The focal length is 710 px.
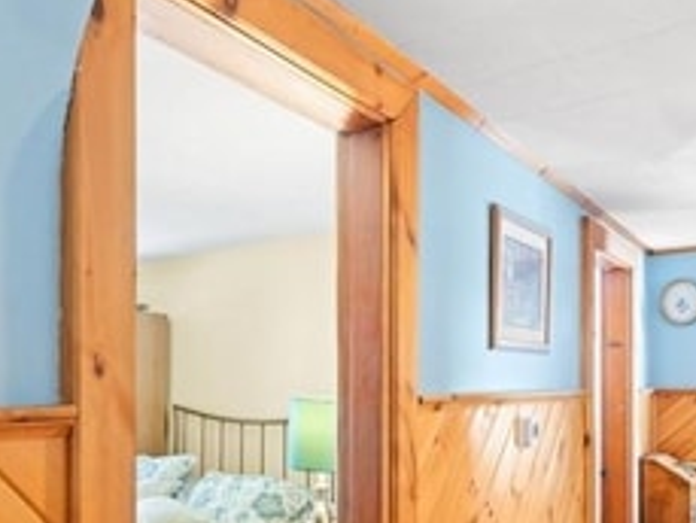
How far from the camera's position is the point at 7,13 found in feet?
3.13

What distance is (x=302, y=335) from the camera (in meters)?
4.51

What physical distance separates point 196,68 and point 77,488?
1515 millimetres

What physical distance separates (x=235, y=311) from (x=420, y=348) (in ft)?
9.66

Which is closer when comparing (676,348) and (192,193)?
(192,193)

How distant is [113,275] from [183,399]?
13.3ft

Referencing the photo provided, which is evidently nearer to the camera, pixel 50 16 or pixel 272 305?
pixel 50 16

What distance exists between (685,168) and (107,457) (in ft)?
9.26

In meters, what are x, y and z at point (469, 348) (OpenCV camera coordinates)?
(0.37, 0.31, 2.36)

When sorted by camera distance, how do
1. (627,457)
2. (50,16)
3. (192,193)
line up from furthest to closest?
1. (627,457)
2. (192,193)
3. (50,16)

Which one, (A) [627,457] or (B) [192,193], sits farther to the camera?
(A) [627,457]

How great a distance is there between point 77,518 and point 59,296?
334mm

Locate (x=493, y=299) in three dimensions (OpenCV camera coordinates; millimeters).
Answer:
(477, 162, 2551)

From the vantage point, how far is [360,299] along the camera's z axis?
76.1 inches

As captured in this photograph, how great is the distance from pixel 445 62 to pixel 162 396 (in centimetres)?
353

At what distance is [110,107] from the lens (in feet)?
3.82

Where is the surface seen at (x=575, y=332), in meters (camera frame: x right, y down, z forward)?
(1.01, 0.37, 3.42)

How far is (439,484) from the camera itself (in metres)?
2.02

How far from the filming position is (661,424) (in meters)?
4.82

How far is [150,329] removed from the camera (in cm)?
479

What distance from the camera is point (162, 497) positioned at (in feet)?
13.2

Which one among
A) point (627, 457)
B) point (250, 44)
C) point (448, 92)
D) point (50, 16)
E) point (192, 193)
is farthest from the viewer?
point (627, 457)

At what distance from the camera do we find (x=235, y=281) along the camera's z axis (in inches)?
191
